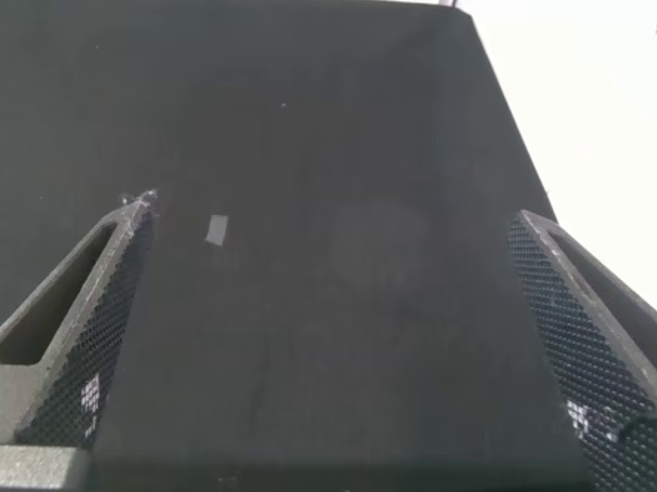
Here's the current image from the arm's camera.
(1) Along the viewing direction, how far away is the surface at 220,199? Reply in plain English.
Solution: From the lens, the surface at 220,199 is about 15.9 in away.
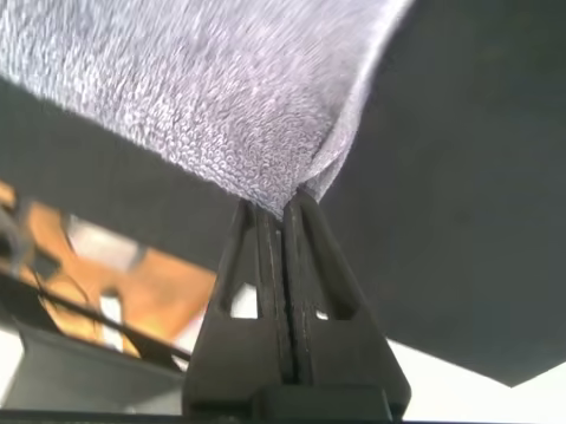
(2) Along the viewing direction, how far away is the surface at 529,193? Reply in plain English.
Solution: From the lens, the surface at 529,193 is about 9.2 in away.
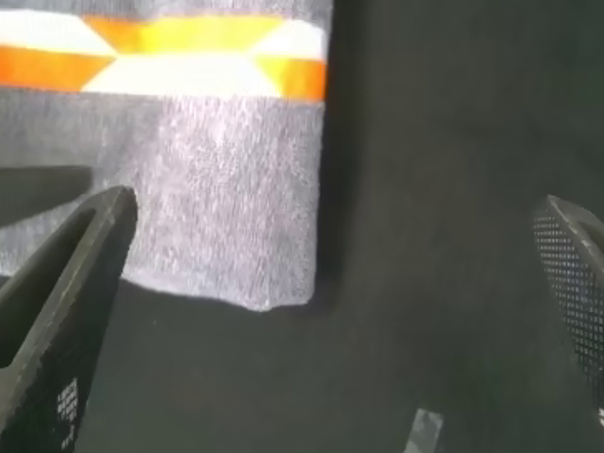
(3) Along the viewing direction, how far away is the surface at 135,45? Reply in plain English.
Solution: From the lens, the surface at 135,45 is about 9.3 in away.
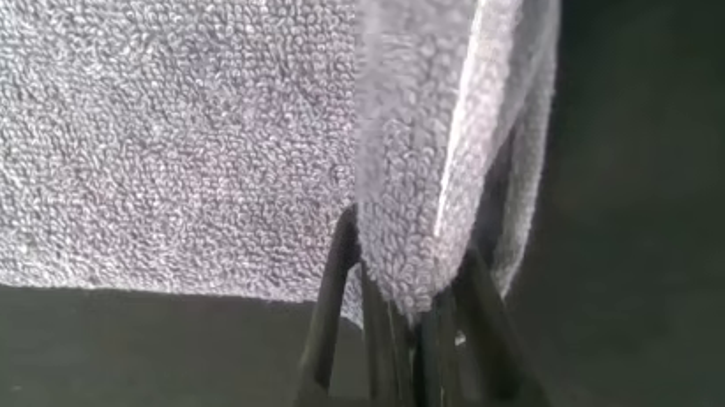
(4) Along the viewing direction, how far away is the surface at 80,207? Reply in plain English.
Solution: From the lens, the surface at 80,207 is about 5.9 in away.
